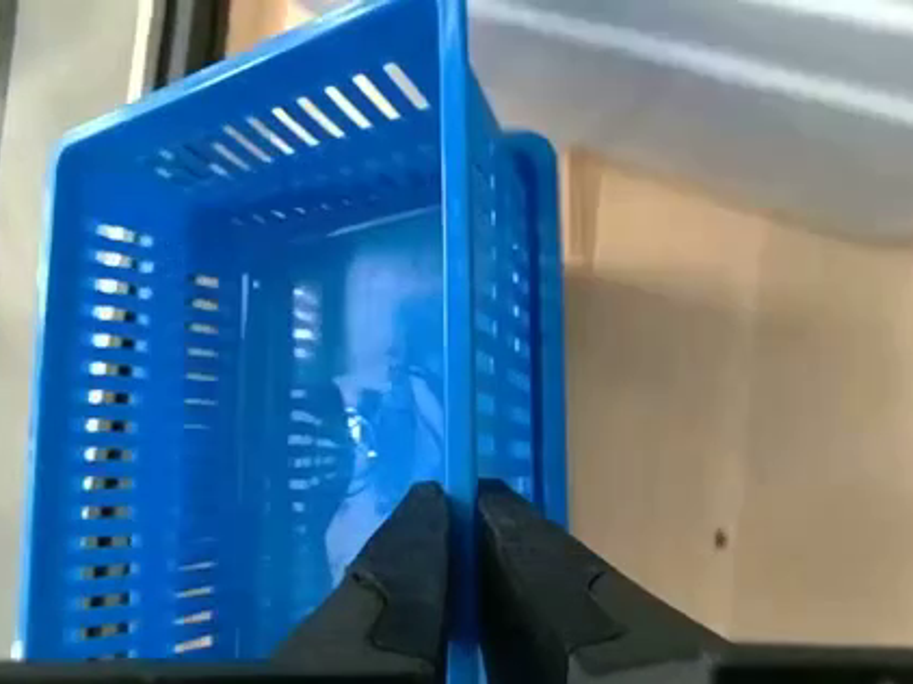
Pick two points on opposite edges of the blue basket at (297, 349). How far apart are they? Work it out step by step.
True span: about 12.3 cm
Edges: (38, 363), (561, 394)
Span in pixels = sqrt((561 - 38)^2 + (394 - 363)^2) = 524 px
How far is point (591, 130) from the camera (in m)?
0.199
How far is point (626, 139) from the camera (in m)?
0.196
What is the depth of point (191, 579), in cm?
18.9
